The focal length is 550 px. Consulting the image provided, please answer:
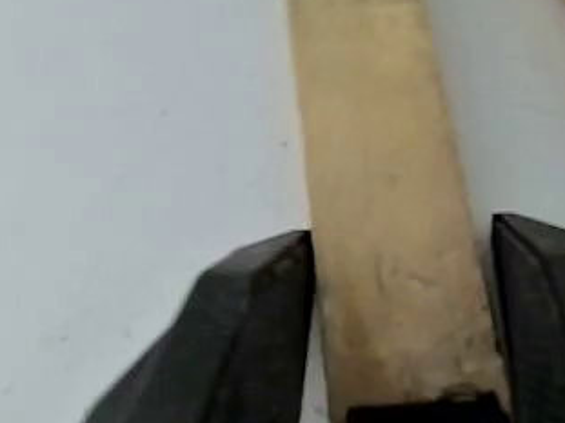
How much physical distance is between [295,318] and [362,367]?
13 millimetres

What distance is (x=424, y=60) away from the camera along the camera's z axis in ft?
0.336

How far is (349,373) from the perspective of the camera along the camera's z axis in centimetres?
8.4

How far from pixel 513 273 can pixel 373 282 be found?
0.074 feet

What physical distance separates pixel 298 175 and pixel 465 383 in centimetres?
5.6

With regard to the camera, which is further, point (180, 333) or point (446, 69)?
point (446, 69)

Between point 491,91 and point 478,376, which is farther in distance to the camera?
point 491,91

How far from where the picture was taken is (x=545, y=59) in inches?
4.46

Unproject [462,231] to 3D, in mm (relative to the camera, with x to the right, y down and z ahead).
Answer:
(30, 3, 88)

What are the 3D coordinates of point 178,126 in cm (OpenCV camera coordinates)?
(-2.2, -1.9, 12.5)

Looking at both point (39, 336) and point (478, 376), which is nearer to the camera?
point (478, 376)

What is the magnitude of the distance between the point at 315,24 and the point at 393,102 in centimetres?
2.5

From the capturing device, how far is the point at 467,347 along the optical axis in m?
0.081

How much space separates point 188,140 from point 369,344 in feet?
0.206

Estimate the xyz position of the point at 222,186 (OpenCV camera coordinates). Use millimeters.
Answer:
(-12, -5, 119)

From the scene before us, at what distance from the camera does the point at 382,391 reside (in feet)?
0.273

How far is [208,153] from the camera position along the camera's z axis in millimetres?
122

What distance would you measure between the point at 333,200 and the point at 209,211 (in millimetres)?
31

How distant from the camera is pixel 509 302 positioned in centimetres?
7.9

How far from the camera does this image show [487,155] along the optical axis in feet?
0.357

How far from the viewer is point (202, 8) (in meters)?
0.135
